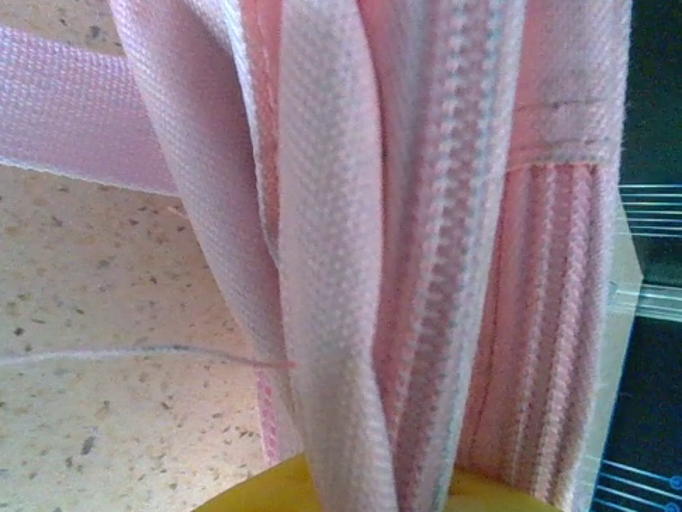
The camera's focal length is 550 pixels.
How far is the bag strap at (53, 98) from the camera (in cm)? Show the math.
Physical size ≈ 3.3 cm
Endpoints: (39, 169), (64, 46)
Size in the image = sqrt((64 - 39)^2 + (169 - 46)^2) = 126 px
Depth = focal length * physical size / size in the image = 550 * 3.3 / 126 = 14.4 cm
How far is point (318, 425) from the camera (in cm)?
6.0
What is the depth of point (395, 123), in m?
0.059
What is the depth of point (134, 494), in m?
0.179
